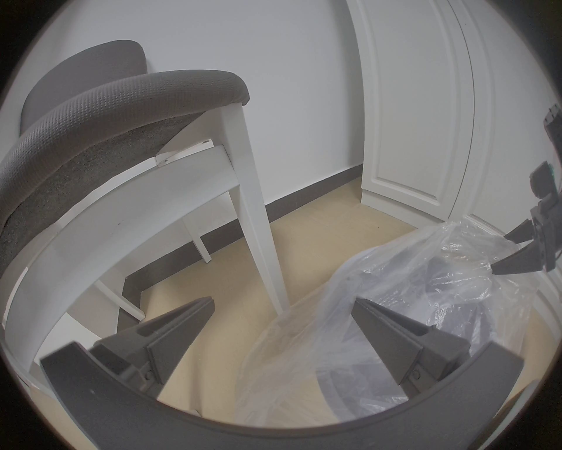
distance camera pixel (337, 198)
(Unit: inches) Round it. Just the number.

31

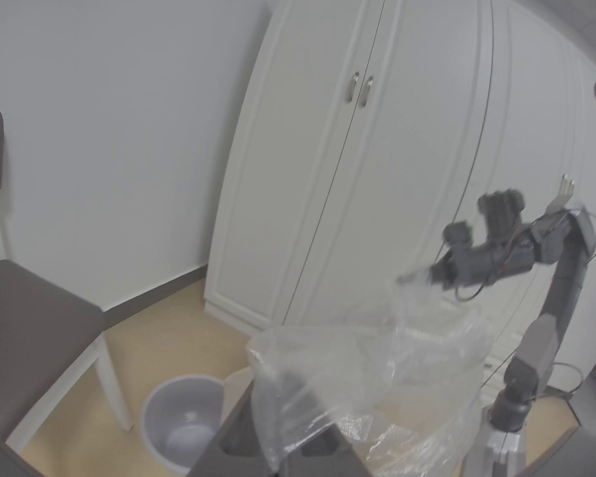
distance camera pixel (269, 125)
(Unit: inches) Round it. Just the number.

28

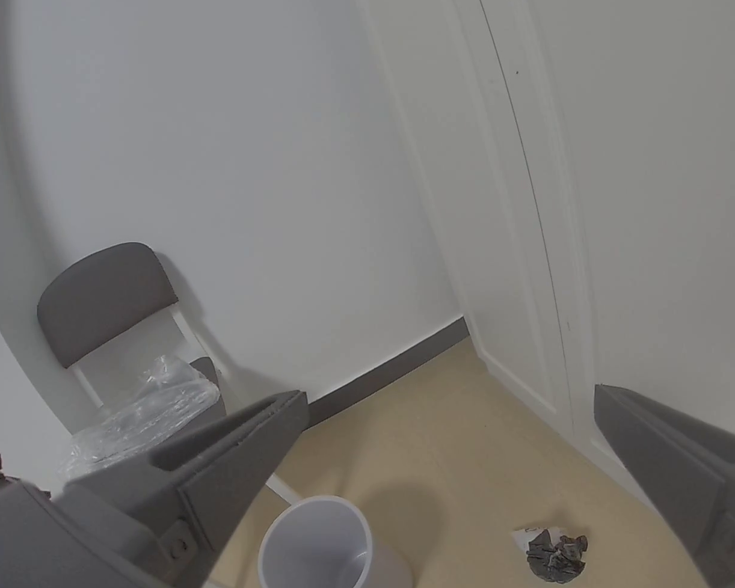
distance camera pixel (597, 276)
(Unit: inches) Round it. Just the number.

12

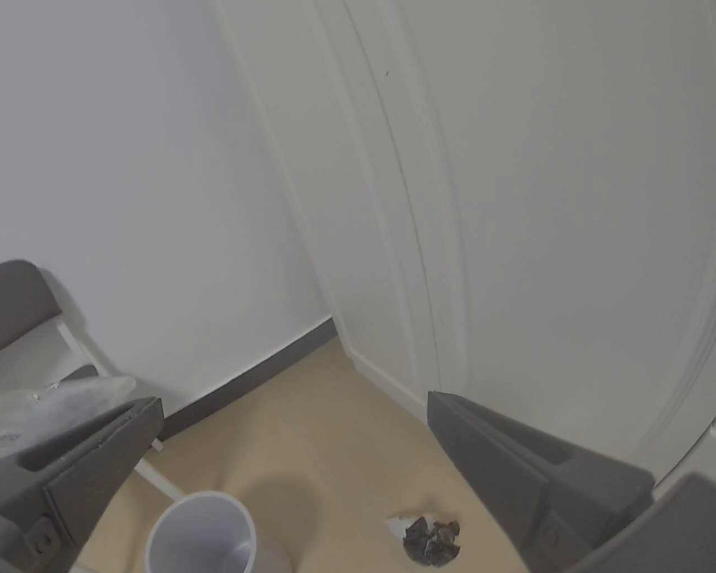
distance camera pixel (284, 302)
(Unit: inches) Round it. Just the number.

39

